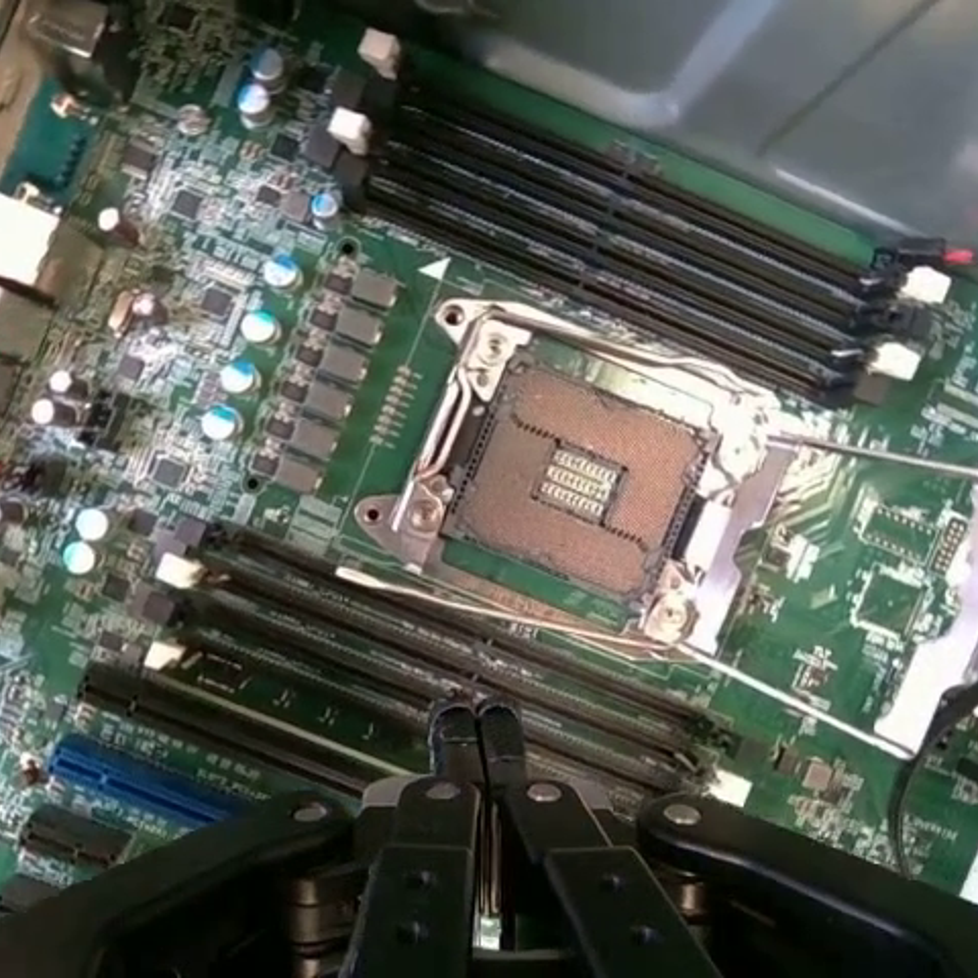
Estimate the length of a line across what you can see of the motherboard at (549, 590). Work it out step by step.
True size ≈ 21.0 cm
Edge pixels: (2, 476), (971, 678)
Apparent size = √((971 − 2)² + (678 − 476)²) = 990 px
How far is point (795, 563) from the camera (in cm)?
21.6
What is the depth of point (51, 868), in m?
0.213
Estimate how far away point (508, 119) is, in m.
0.208
